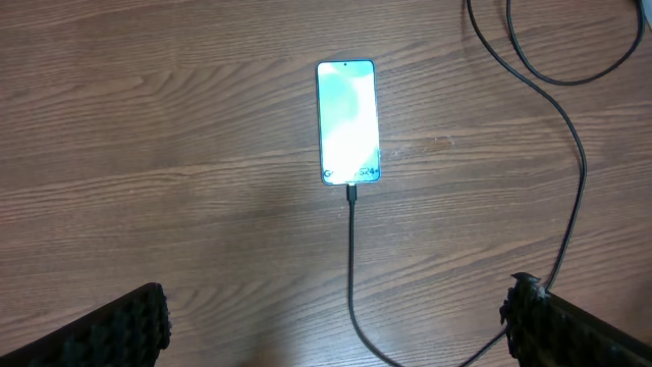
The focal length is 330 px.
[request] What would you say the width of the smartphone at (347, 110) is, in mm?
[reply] 75
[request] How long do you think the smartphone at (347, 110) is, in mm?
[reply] 158
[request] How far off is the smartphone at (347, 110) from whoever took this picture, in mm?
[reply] 425
